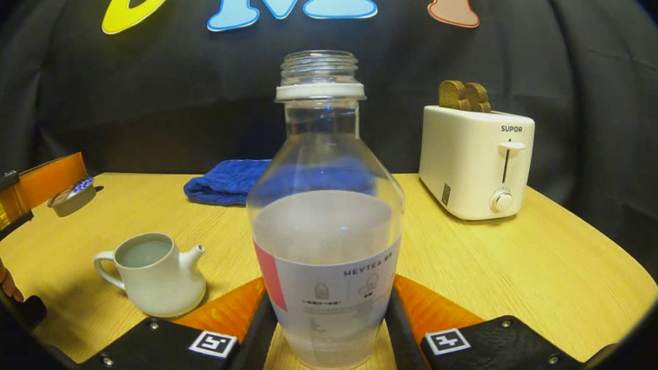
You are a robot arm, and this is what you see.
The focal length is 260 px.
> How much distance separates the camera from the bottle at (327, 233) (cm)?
7 centimeters.
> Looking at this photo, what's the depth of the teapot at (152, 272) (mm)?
135 millimeters.
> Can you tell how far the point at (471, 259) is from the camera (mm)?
210 millimeters.
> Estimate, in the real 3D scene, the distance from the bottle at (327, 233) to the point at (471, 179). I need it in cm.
25 centimeters.
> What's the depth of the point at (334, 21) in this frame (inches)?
14 inches.
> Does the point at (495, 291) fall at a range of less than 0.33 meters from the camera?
Yes.
